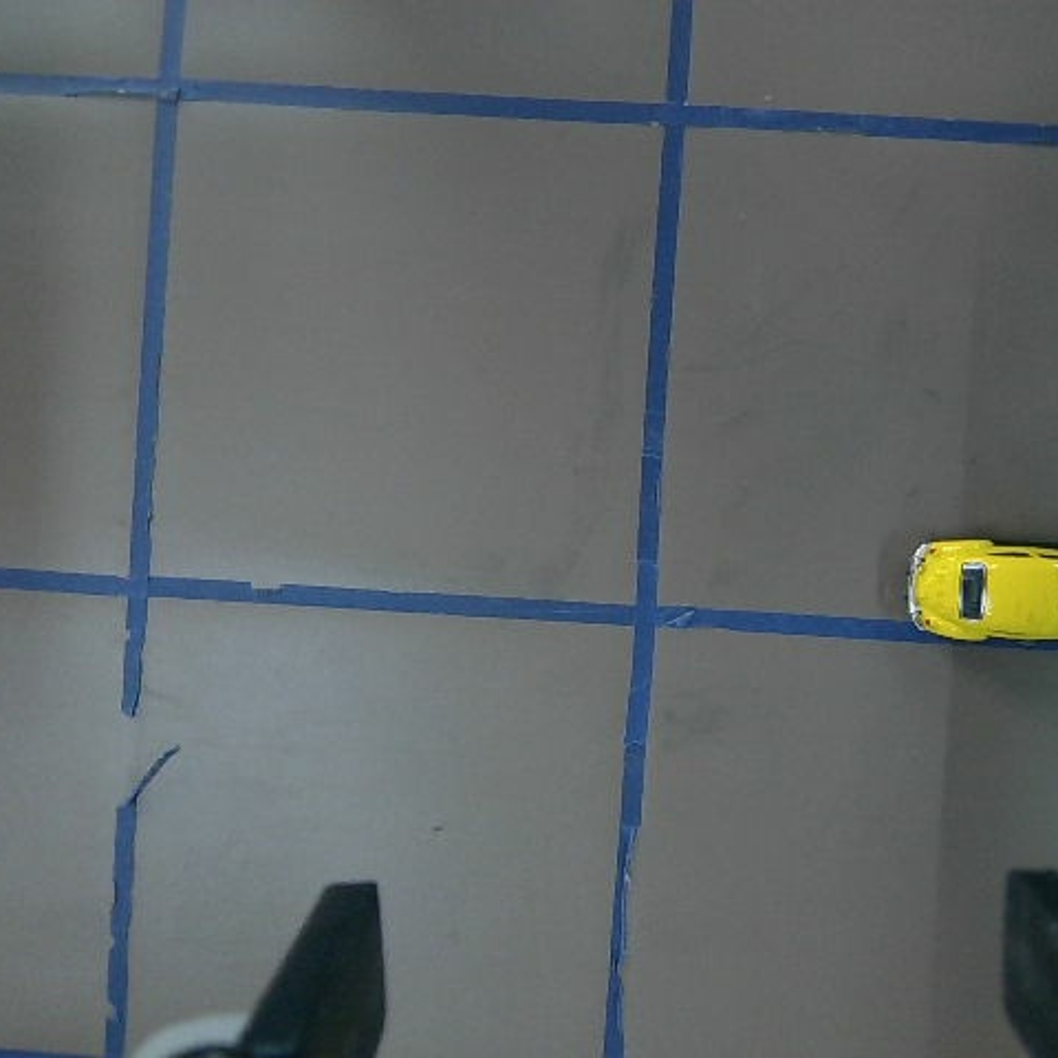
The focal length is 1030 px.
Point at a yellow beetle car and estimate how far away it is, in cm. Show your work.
Pixel: (975, 589)
Opposite edges: (1028, 641), (1030, 546)
Apparent size = sqrt((1030 - 1028)^2 + (641 - 546)^2) = 95 px
Real size ≈ 4.3 cm
Distance = focal length * real size / apparent size = 1030 * 4.3 / 95 = 46.6 cm
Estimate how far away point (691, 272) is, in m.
0.487
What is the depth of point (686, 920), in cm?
49.4
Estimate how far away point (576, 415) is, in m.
0.490
